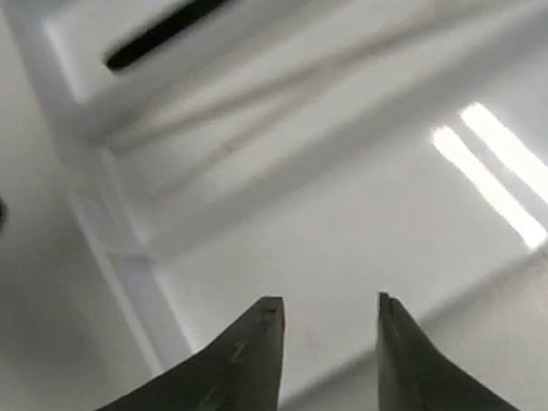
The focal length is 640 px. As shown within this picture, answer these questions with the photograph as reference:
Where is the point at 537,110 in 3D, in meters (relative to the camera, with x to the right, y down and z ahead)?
(0.121, -0.044, 0.284)

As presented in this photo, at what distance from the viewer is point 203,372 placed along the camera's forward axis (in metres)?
0.099

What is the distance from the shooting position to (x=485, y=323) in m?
0.279

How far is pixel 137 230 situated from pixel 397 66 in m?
0.156

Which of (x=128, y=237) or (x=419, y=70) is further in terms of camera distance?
(x=128, y=237)

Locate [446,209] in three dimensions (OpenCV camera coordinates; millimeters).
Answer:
(80, 2, 292)

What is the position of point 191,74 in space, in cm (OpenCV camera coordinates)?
(-4.2, -6.8, 34.4)

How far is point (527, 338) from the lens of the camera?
272 mm

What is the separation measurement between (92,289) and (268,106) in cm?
13.4

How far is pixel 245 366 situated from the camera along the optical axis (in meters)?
0.101

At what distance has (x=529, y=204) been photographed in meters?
0.279

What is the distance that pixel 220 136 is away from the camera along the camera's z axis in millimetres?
334

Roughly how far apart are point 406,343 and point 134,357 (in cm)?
25.0

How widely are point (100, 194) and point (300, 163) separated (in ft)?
0.348

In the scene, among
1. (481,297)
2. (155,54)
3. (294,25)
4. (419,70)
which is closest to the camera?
(481,297)

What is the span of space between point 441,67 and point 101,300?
21.0cm

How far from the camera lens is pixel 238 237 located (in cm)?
32.3

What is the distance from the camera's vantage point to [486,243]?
0.928 feet

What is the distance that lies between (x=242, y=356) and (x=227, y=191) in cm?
22.6

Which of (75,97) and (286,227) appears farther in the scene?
(75,97)

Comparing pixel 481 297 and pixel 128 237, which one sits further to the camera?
pixel 128 237

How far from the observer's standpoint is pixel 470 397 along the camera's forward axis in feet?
0.278

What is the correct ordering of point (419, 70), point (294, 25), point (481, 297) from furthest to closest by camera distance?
1. point (294, 25)
2. point (419, 70)
3. point (481, 297)
